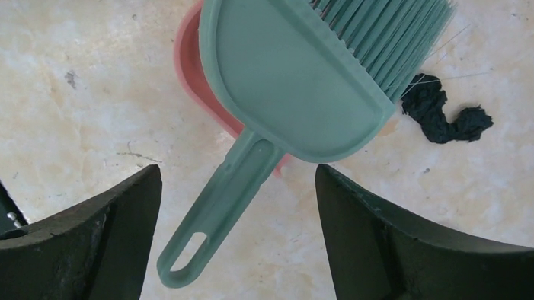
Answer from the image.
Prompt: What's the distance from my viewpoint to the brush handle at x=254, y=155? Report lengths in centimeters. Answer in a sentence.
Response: The range from the camera to the brush handle at x=254, y=155 is 13.2cm.

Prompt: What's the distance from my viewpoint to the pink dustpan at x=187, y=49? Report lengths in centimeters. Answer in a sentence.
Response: The range from the camera to the pink dustpan at x=187, y=49 is 20.7cm.

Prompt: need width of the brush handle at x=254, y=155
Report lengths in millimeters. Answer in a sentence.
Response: The physical width of the brush handle at x=254, y=155 comes out to 19mm.

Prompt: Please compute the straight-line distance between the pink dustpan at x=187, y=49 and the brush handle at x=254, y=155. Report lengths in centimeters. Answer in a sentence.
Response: The actual distance between the pink dustpan at x=187, y=49 and the brush handle at x=254, y=155 is close to 10.5cm.

